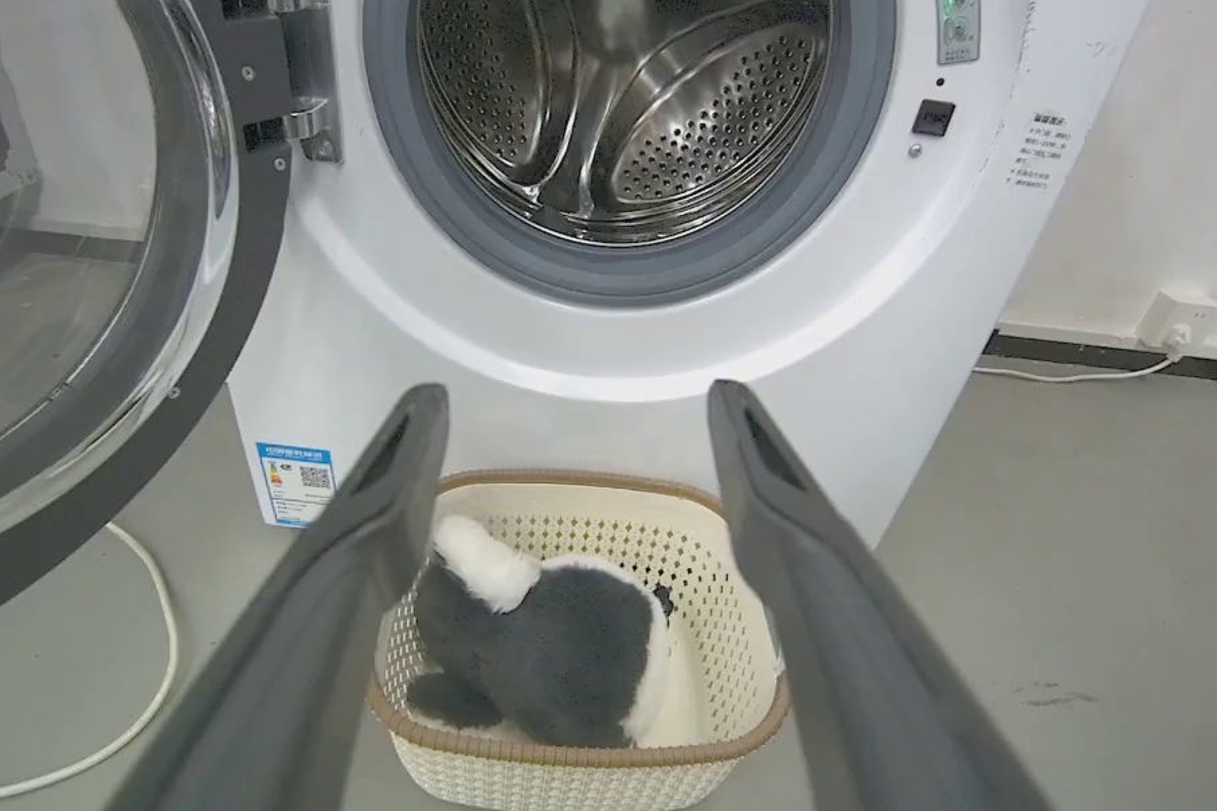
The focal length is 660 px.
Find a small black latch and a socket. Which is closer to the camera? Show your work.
Small black latch: pixel (931, 122), depth ~ 42.3 cm
Socket: pixel (1182, 308), depth ~ 101.4 cm
Compare the depths: 42.3 < 101.4
Closer: small black latch
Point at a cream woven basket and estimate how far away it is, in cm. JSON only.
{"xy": [638, 522], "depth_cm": 59.1}
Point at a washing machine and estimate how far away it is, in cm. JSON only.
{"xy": [758, 140], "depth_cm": 46.4}
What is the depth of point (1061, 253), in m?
1.004
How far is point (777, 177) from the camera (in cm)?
46.9
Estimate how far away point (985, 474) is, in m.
0.867
